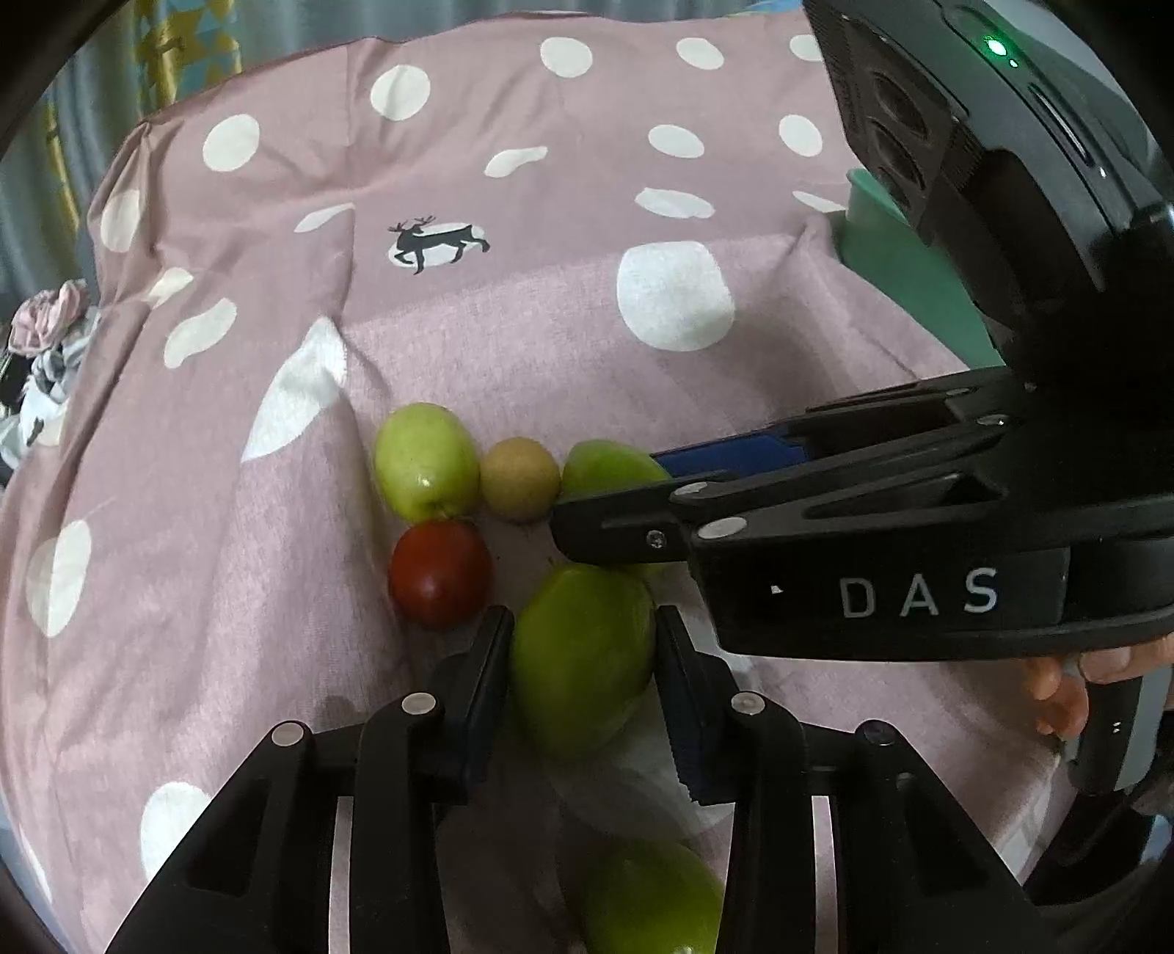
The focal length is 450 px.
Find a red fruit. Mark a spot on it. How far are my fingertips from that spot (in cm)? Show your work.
Where the fingertips would meet: at (581, 617), depth ≈ 13.1 cm
Red fruit: at (439, 573), depth ≈ 11.4 cm
Forward = object depth - fingertip depth = 11.4 - 13.1 = -1.7 cm
Right of the fingertips ≈ -3.8 cm
Down from the fingertips ≈ -1.5 cm
Total distance = √(forward² + right² + down²) = √((-1.7)² + (-3.8)² + (-1.5)²) = 4.4 cm
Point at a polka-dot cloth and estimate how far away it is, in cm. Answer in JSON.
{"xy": [513, 344], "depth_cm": 18.4}
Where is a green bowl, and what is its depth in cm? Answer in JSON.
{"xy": [902, 287], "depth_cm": 20.1}
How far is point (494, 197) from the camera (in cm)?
31.0
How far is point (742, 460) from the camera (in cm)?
12.4
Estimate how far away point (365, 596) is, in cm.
10.6
